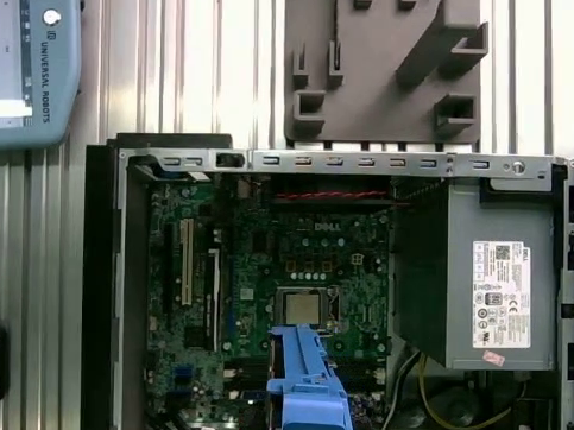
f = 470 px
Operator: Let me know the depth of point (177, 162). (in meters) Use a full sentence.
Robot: The estimated depth of point (177, 162) from the camera is 0.325 m.
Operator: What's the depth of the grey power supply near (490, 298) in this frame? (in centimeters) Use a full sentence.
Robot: The grey power supply near (490, 298) sits 34.1 cm from the camera.
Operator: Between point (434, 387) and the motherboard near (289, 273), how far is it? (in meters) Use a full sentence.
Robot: Taking depth into account, the motherboard near (289, 273) and point (434, 387) are 0.193 m apart.
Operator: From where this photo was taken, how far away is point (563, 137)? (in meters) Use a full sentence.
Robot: The range from the camera to point (563, 137) is 0.515 m.
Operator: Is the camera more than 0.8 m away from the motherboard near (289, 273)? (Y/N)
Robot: N
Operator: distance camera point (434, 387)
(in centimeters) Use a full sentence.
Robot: Point (434, 387) has a depth from the camera of 48.0 cm.
